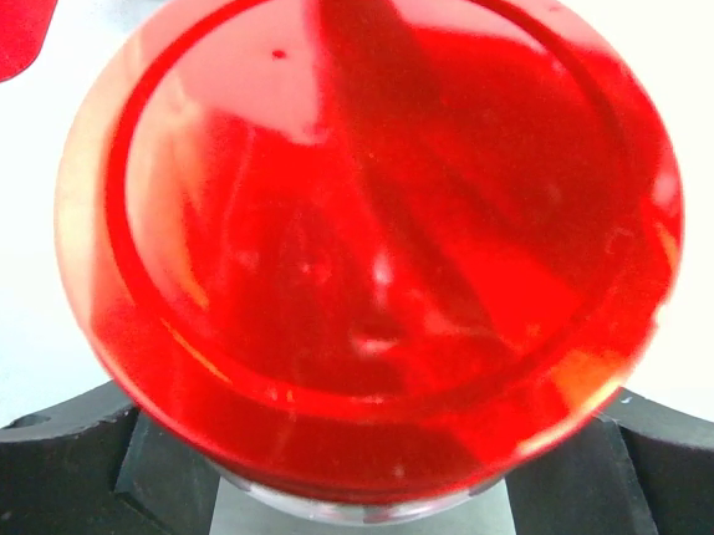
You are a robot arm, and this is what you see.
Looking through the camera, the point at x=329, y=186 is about 53 mm away.
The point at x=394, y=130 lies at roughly 54 mm from the camera.
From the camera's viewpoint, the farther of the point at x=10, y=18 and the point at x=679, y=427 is the point at x=10, y=18.
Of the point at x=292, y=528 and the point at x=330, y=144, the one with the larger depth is the point at x=292, y=528.
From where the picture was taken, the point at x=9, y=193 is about 201 mm away.
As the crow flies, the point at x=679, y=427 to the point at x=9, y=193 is 239 mm.
